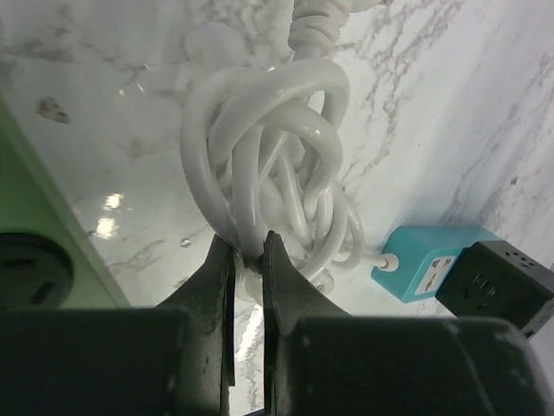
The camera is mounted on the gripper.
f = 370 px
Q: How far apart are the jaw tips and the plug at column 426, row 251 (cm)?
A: approx 16.5cm
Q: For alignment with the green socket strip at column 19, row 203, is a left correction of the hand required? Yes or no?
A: yes
